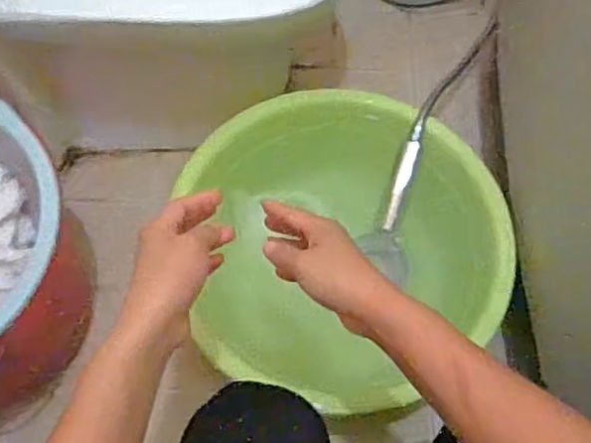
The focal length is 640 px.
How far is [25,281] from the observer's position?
0.660 meters

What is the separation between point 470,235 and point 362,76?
540 mm

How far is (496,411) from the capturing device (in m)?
0.402

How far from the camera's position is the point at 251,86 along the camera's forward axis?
3.662 feet

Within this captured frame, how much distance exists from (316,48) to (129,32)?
365mm

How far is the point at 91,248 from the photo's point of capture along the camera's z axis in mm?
1045

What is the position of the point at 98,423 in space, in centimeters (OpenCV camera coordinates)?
(-12.4, 12.7, 40.4)

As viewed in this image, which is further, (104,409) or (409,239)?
(409,239)

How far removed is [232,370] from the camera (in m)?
0.757

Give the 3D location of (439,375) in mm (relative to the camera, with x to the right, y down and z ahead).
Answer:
(96, 103, 424)

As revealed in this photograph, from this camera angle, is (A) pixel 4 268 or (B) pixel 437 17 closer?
(A) pixel 4 268

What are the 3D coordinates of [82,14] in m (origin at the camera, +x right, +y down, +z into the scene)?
(-0.256, -0.249, 0.771)

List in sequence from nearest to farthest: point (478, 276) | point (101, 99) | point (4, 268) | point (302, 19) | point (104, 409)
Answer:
1. point (104, 409)
2. point (4, 268)
3. point (478, 276)
4. point (101, 99)
5. point (302, 19)

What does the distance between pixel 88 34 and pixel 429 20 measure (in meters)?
0.672

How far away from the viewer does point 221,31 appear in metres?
1.069

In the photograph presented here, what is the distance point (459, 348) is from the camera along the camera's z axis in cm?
42.3

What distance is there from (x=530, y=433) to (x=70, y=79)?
2.739 ft

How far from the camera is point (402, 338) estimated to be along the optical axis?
1.441ft

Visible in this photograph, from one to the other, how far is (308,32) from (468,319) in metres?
0.633

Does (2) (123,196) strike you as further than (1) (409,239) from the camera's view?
Yes

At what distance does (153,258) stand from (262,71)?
2.371 feet

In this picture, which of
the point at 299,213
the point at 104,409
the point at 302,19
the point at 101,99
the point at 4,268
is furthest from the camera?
the point at 302,19

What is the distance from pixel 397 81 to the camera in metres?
1.319
